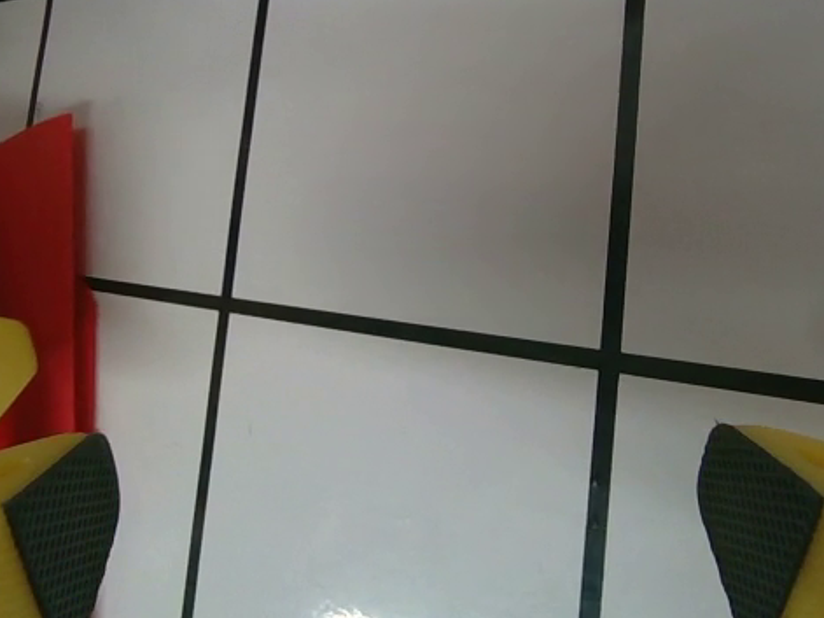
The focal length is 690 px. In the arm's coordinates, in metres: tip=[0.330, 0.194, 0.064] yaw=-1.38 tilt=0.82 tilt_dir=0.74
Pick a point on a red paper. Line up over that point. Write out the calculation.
Red paper: pixel (18, 223)
Going straight down, the gripper lands at: (538, 431)
Error right in the picture: about -0.170 m
Error up in the picture: about 0.060 m
Picture right, in the arm's axes = (cos(yaw), sin(yaw)) = (cos(-1.38), sin(-1.38)) = (0.190, -0.982)
Picture up, in the arm's axes = (-sin(yaw), cos(yaw)) = (0.982, 0.190)
Move = error right * picture right + error up * picture up = -0.170 * (0.190, -0.982) + 0.060 * (0.982, 0.190) = (0.027, 0.178) m
Target = tip + move = (0.330, 0.194) + (0.027, 0.178) = (0.357, 0.372) m
Length of the move = sqrt(0.027^2 + 0.178^2) = 0.180 m
Lined up already (within 0.02 m)? 0.180 >= 0.02, so no
